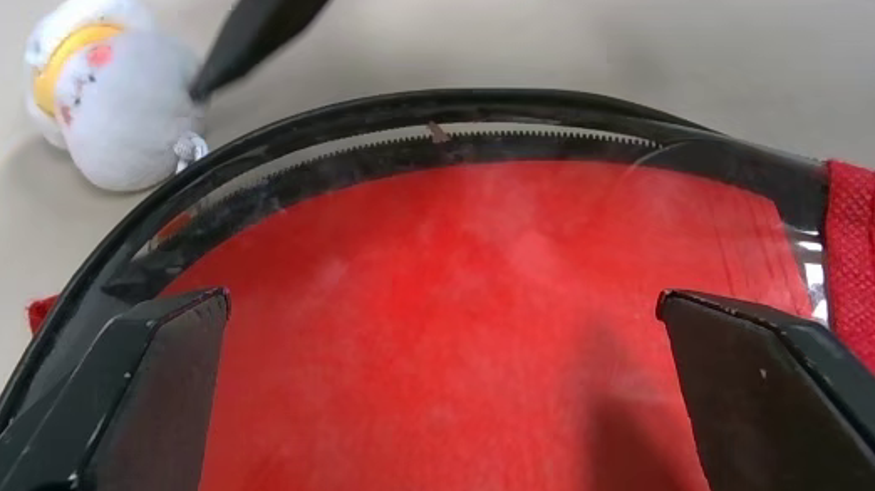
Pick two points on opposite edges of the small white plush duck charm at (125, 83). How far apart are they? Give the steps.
True size ~ 4.9 cm
Opposite edges: (63, 148), (171, 37)
Size in the image = sqrt((171 - 63)**2 + (148 - 37)**2) = 155 px
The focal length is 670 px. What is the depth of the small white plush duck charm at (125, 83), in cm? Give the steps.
Distance from the camera = focal length * true size / size in the image = 670 * 4.9 / 155 = 21.2 cm
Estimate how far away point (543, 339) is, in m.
0.122
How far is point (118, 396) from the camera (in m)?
0.065
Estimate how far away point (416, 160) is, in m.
0.155
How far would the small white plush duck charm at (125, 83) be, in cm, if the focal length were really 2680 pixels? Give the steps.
Distance from the camera = focal length * true size / size in the image = 2680 * 4.9 / 155 = 84.7 cm
